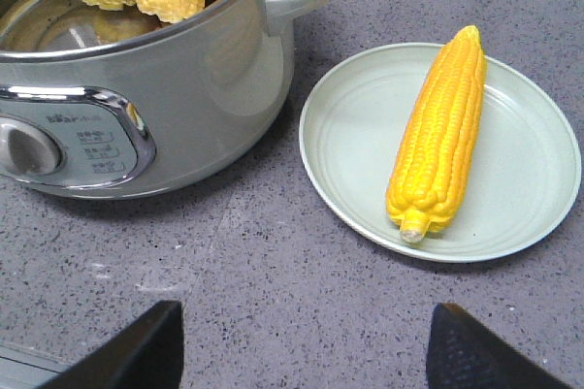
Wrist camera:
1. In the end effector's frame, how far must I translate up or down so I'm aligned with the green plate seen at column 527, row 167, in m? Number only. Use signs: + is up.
-0.022
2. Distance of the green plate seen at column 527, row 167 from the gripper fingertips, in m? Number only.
0.290
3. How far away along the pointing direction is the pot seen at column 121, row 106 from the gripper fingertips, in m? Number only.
0.151
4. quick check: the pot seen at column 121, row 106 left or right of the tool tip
left
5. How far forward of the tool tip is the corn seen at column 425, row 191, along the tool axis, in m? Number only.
0.179
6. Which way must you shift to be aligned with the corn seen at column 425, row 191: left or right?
right
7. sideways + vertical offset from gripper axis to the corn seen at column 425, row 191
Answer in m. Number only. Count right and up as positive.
[0.072, -0.020]
